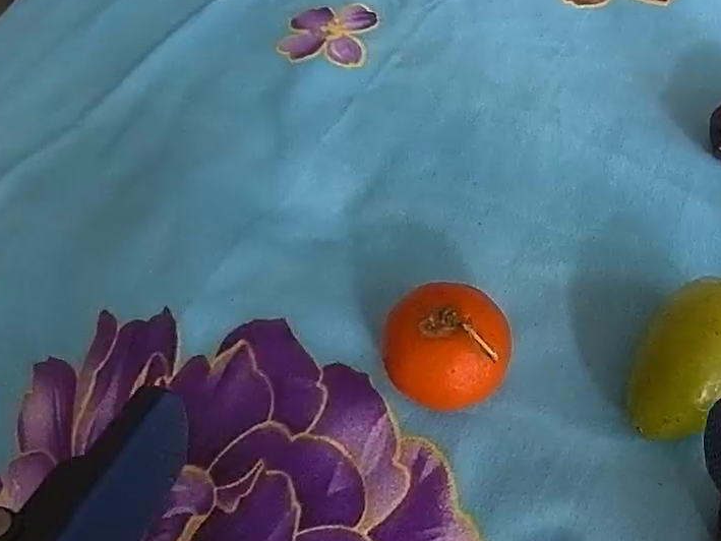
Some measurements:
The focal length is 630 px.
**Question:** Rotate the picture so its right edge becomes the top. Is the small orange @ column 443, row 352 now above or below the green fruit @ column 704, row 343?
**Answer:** below

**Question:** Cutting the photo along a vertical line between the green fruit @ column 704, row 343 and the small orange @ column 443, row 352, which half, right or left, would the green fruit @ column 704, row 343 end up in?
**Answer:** right

